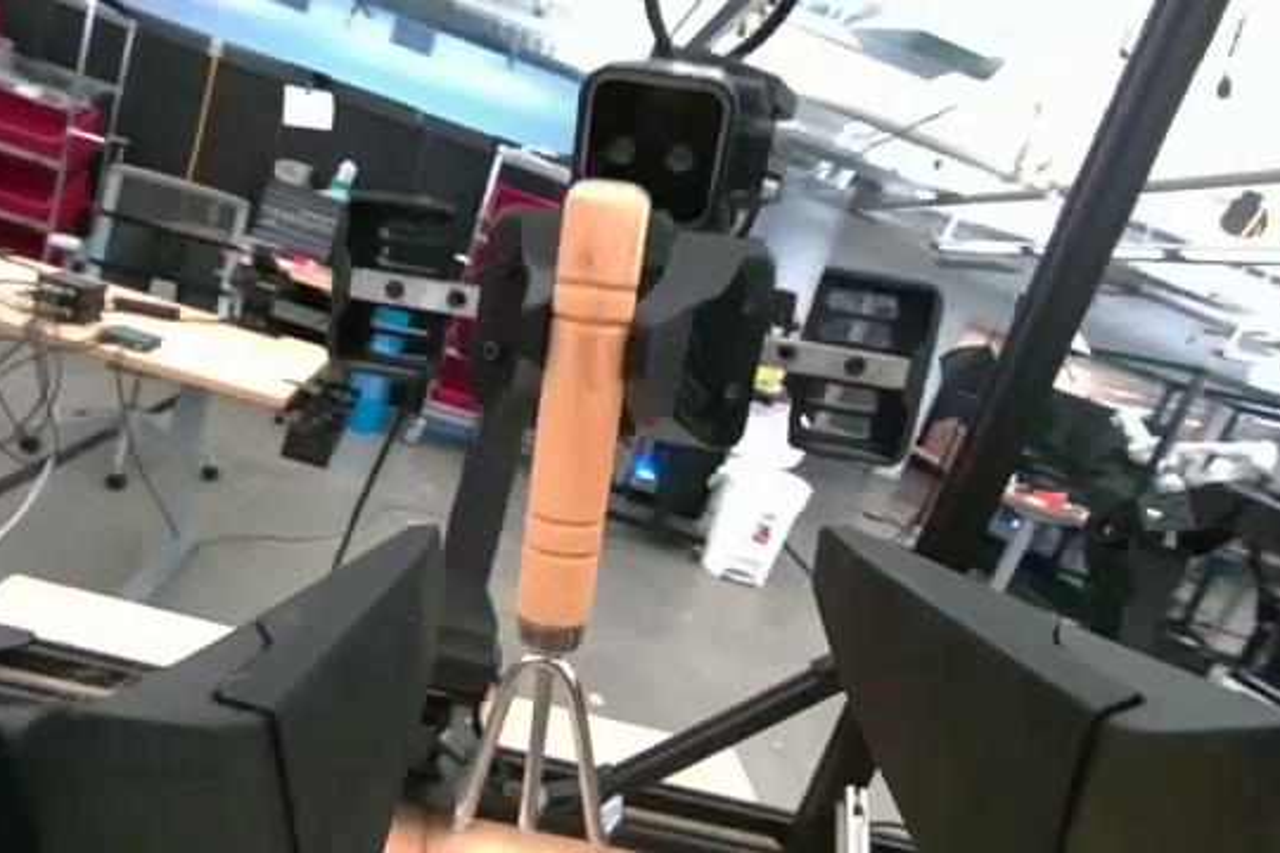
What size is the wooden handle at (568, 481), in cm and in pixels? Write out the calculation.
Actual size ≈ 9.9 cm
Edges: (546, 651), (609, 183)
Size in pixels = √((609 - 546)² + (651 - 183)²) = 472 px
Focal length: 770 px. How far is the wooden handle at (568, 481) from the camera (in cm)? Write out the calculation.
Distance = focal length · actual size / size in pixels = 770 · 9.9 / 472 = 16.2 cm
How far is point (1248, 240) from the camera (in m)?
4.177
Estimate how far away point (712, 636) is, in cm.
331.3
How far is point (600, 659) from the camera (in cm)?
278.9
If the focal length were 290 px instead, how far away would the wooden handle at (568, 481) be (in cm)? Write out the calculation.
Distance = focal length · actual size / size in pixels = 290 · 9.9 / 472 = 6.1 cm
